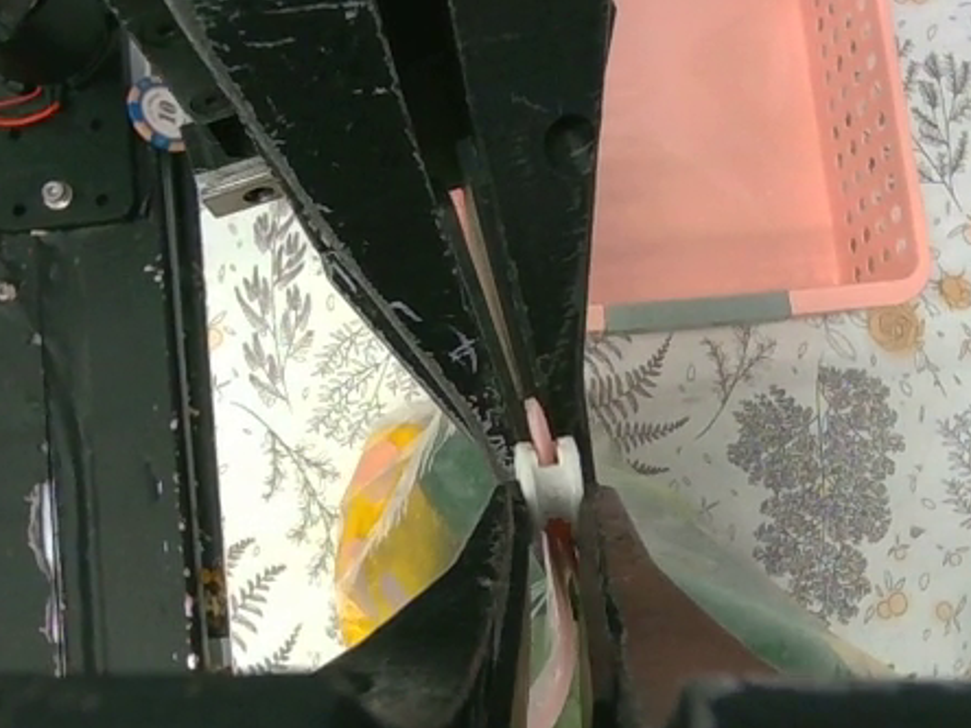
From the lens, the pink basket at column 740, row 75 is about 50.5 cm away.
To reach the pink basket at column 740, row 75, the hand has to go right.
